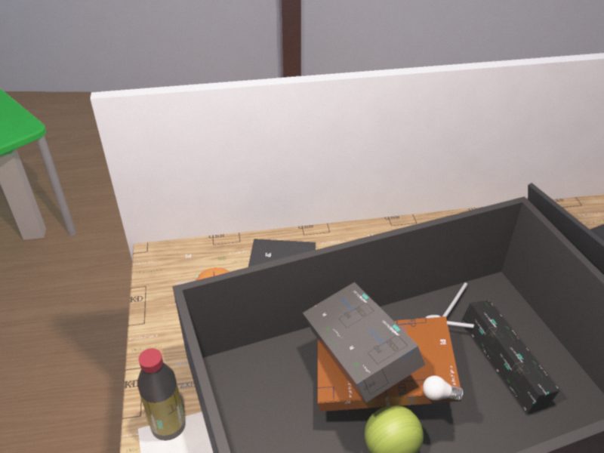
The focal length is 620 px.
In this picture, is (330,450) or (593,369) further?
(593,369)

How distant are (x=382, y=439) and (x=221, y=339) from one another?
0.306 metres

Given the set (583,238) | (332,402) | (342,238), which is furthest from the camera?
(342,238)

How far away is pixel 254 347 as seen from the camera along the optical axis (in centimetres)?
101.9

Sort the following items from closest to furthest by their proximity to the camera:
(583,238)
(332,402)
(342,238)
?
1. (332,402)
2. (583,238)
3. (342,238)

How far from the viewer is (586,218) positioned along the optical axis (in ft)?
4.156

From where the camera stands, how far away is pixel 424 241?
3.323 feet

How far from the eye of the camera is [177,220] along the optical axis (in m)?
1.191

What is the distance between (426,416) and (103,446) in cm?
109.3

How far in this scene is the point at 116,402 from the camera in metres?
1.783

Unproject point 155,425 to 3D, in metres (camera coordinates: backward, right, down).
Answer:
(-0.874, -0.207, 0.280)

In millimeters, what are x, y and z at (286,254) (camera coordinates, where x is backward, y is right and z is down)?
(-1175, -29, 52)

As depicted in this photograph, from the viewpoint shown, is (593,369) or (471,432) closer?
(471,432)

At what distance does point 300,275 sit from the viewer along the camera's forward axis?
959 millimetres

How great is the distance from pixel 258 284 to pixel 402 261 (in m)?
0.249

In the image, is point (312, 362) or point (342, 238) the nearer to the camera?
point (312, 362)

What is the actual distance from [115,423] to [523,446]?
1.213 metres

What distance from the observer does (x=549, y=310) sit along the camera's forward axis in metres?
1.036

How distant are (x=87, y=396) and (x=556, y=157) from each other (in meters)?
1.409

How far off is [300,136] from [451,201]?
1.210ft

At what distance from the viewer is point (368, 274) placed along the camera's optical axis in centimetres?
101.6

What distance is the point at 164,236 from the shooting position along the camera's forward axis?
121.2 cm

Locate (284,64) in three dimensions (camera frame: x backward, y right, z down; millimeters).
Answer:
(-2691, -77, -703)
